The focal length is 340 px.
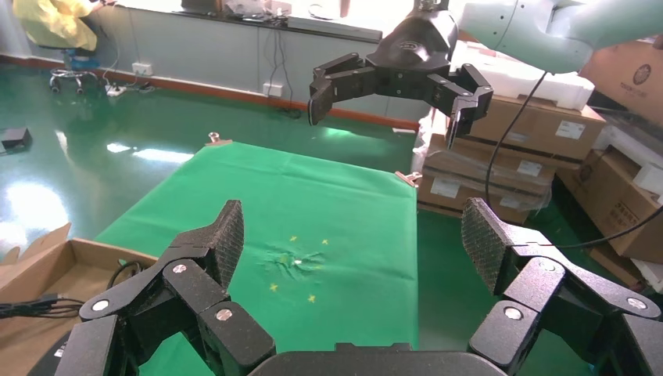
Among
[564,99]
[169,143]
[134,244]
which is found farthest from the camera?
[169,143]

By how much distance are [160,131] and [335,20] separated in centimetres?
177.5

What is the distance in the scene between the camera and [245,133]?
9.494 feet

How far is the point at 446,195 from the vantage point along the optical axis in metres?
2.006

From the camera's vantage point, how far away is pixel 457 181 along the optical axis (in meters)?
1.938

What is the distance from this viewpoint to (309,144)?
2.818 m

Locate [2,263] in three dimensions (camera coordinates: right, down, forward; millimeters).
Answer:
(-617, 134, 632)

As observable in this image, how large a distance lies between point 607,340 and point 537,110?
1850 millimetres

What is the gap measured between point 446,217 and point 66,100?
3.484m

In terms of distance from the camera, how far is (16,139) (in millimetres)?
2367

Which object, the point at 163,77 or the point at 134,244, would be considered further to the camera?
the point at 163,77

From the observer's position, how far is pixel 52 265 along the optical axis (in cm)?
53.0

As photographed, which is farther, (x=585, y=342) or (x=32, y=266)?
(x=32, y=266)

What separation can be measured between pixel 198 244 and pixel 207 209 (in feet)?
2.162

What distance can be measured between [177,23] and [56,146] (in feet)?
5.168

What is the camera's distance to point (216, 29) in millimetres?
3170

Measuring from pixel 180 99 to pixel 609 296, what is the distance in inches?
149.18

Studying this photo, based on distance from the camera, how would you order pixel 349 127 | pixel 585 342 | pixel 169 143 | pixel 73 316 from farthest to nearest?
pixel 349 127
pixel 169 143
pixel 73 316
pixel 585 342

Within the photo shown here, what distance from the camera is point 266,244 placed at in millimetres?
666

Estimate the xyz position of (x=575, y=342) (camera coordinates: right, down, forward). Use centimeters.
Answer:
(7.3, 4.5, 10.1)

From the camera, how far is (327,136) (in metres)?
2.977

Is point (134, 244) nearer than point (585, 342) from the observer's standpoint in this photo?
No

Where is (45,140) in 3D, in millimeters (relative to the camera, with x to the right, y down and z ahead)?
(-2118, -381, 2490)
